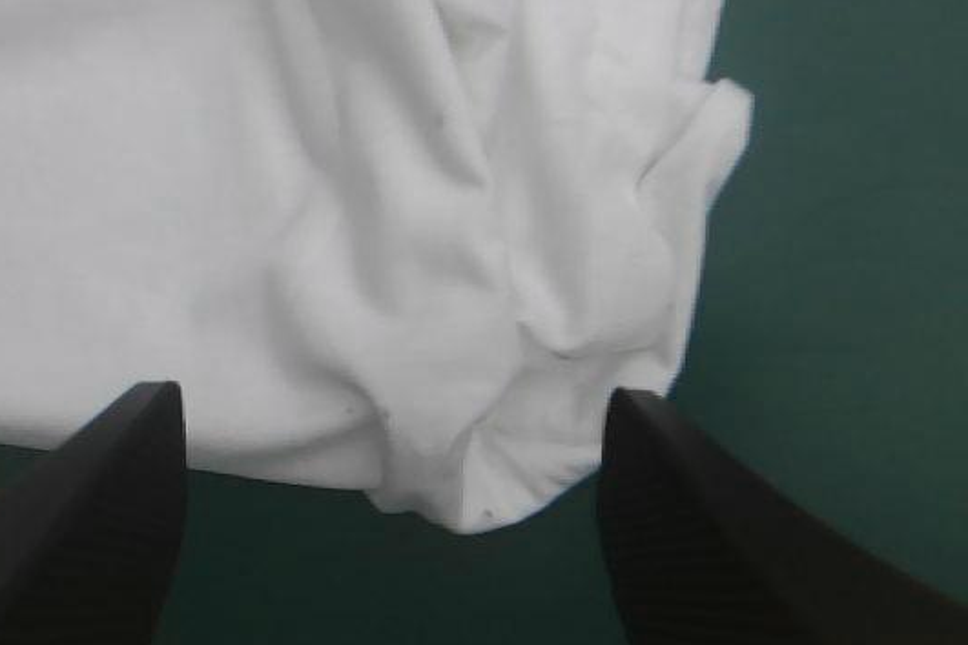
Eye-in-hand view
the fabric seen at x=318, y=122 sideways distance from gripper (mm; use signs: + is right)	-21
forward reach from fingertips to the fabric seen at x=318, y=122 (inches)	6.4
